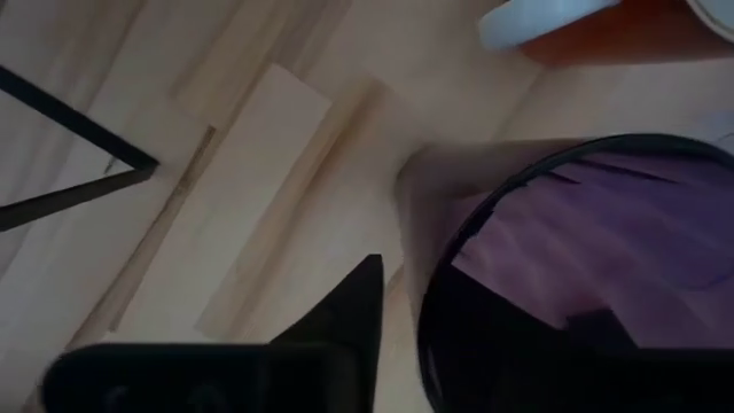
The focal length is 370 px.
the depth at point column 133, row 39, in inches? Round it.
It's 8 in away.
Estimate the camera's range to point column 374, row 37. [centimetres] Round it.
Somewhere near 21 cm.
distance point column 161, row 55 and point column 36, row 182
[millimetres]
About 105 mm.
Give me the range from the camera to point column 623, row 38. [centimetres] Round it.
It's roughly 14 cm from the lens.
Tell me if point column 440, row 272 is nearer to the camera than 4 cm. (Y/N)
N
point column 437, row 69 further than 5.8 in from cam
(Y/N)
Y
